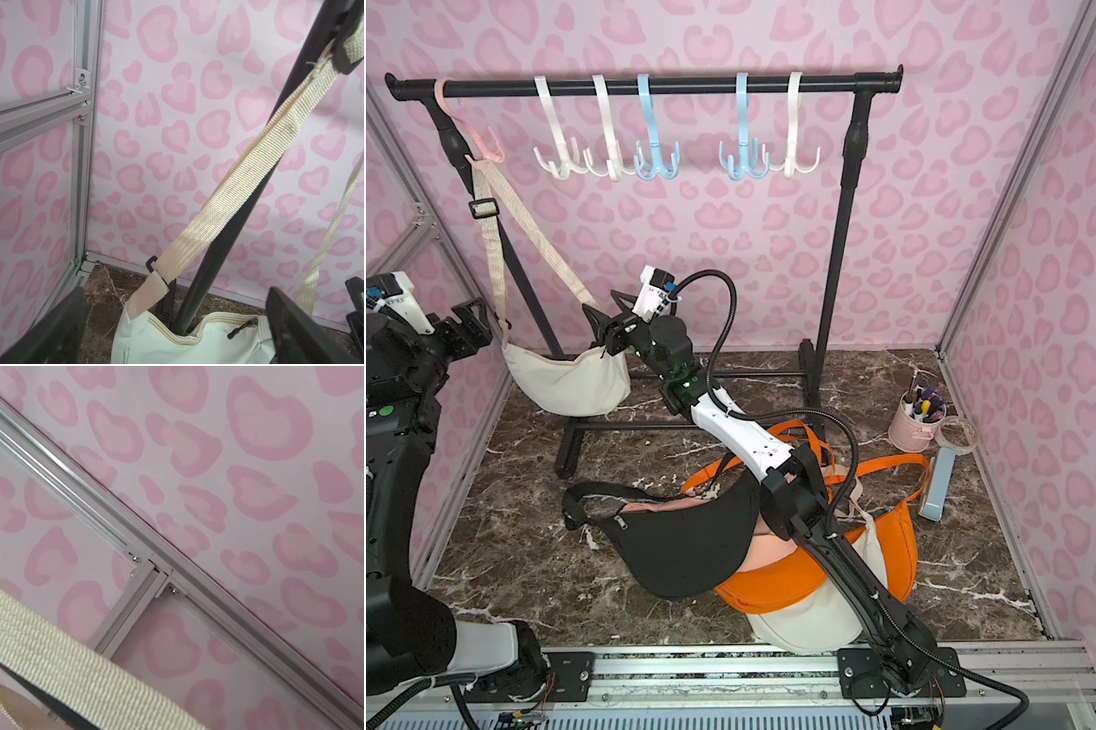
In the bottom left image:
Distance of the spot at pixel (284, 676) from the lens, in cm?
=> Approximately 52.9 cm.
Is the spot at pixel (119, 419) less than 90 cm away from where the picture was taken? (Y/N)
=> Y.
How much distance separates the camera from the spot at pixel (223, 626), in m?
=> Approximately 0.533 m.
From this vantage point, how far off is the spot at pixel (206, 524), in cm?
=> Approximately 46.9 cm.
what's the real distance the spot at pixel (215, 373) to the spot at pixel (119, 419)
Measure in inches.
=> Approximately 5.1 in.
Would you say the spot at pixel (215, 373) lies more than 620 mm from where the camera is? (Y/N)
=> N.
